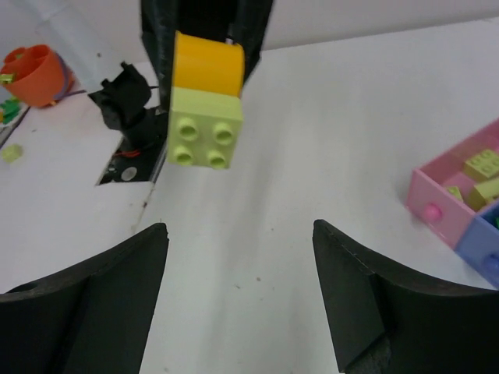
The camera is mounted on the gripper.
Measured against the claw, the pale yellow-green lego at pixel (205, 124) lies left.
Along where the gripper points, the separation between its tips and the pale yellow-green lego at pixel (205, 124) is 0.030 m.
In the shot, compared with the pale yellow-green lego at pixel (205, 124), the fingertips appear lower.
